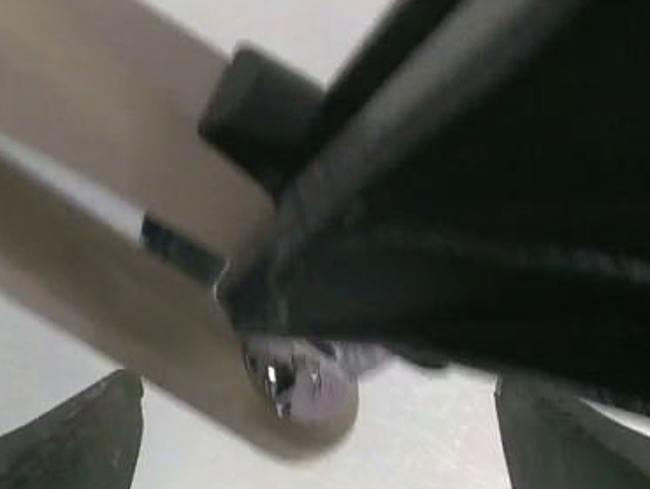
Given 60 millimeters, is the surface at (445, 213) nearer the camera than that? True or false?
false

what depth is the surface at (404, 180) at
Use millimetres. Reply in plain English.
Depth: 86 millimeters.

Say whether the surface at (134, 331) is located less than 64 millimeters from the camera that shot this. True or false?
false

